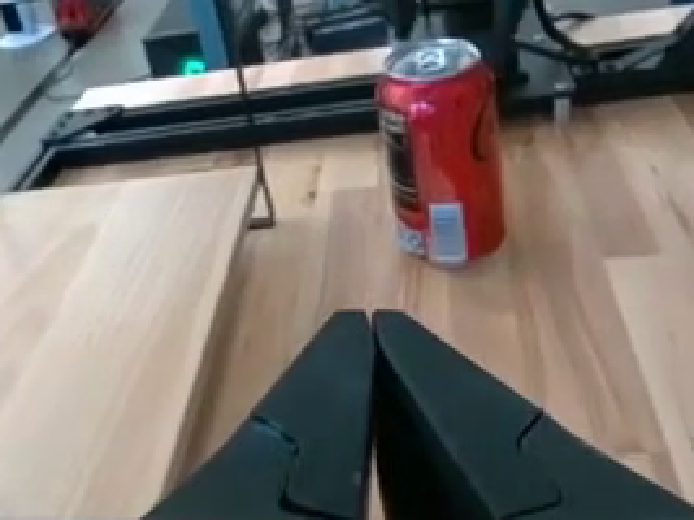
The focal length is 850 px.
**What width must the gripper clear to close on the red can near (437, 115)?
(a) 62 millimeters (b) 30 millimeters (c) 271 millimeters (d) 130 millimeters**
(a)

